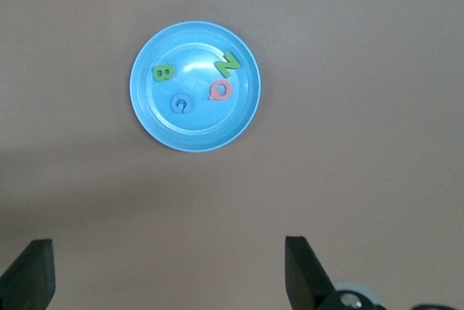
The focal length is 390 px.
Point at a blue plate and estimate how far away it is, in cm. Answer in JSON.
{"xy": [196, 76], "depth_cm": 61.4}
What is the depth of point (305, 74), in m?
0.619
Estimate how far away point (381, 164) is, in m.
0.626
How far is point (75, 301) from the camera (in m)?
0.631
